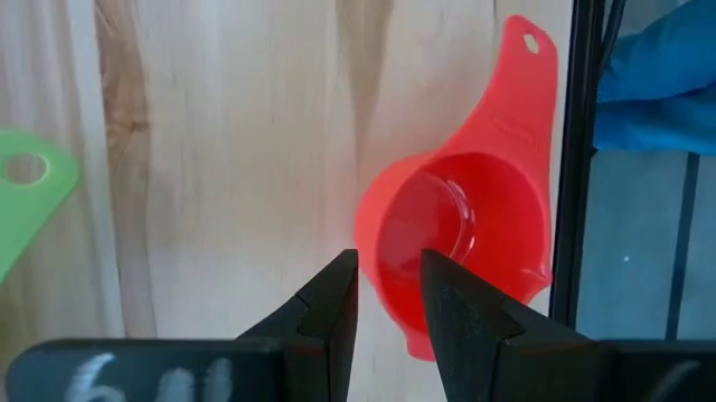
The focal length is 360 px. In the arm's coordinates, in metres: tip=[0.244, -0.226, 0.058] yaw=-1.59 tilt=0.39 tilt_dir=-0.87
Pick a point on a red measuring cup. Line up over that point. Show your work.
Red measuring cup: at (455, 201)
Where the gripper would land: (365, 248)
Offset right in the image ≈ 0.056 m
Offset up in the image ≈ 0.014 m
Image right, in the arm's axes = (cos(yaw), sin(yaw)) = (cos(-1.59), sin(-1.59)) = (-0.019, -1.000)
Image up, in the arm's axes = (-sin(yaw), cos(yaw)) = (1.000, -0.019)
Move = offset right · image right + offset up · image up = 0.056 · (-0.019, -1.000) + 0.014 · (1.000, -0.019) = (0.013, -0.056) m
Goal = tip + move = (0.244, -0.226) + (0.013, -0.056) = (0.257, -0.282) m
Length of the move = √(0.013² + (-0.056)²) = 0.057 m
Lined up before the move (within 0.02 m)? 0.057 ≥ 0.02, so no
